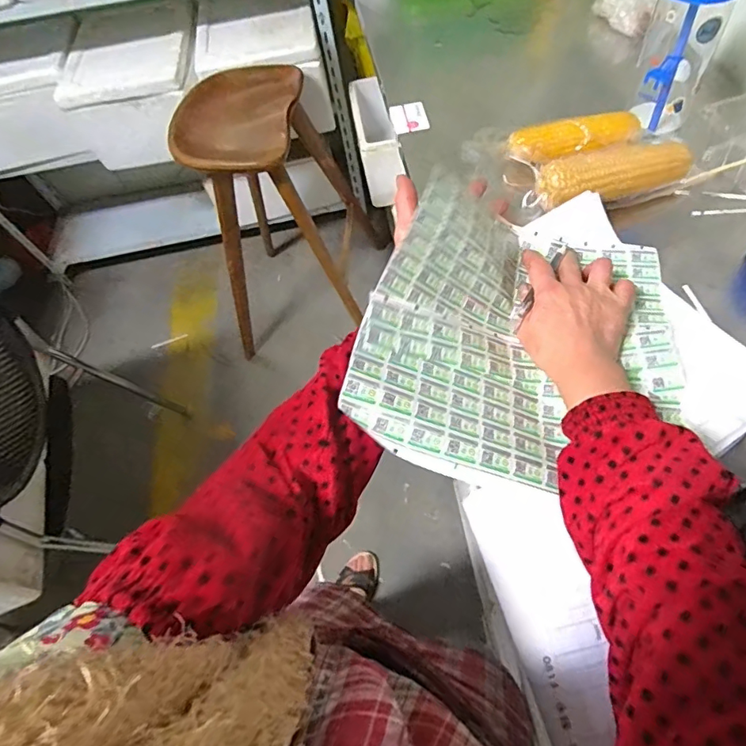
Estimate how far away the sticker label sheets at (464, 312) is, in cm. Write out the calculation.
Endpoints: (368, 296), (681, 411)
Physical span ≈ 27.8 cm
Span in pixels = √((681 - 368)² + (411 - 296)²) = 333 px
Focal length ≈ 490 px
Distance = focal length · physical span / span in pixels = 490 · 27.8 / 333 = 40.9 cm
